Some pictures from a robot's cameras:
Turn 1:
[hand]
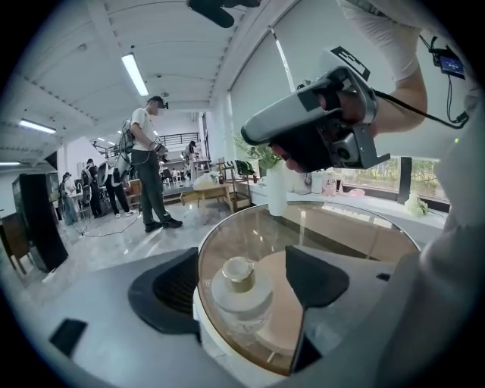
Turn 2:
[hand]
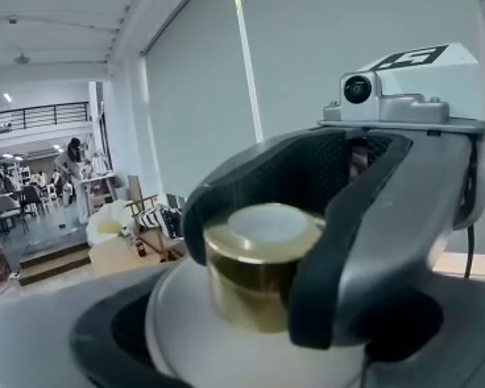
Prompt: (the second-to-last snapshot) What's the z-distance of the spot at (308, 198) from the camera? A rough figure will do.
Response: 0.8 metres

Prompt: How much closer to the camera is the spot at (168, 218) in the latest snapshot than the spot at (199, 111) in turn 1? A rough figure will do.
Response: 1.5 metres

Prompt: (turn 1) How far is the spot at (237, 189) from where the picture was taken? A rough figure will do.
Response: 2.3 metres

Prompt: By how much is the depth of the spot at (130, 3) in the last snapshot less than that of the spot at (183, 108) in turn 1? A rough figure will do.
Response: 1.4 metres

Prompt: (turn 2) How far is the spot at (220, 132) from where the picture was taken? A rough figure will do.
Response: 1.4 metres

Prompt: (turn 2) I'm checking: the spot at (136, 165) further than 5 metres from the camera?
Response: no

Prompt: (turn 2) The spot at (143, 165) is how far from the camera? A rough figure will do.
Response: 2.4 metres

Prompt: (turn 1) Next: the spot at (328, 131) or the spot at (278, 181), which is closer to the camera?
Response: the spot at (328, 131)

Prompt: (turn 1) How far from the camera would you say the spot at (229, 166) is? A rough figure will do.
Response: 1.6 metres

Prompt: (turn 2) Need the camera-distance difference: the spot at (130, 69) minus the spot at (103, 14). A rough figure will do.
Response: 0.6 metres

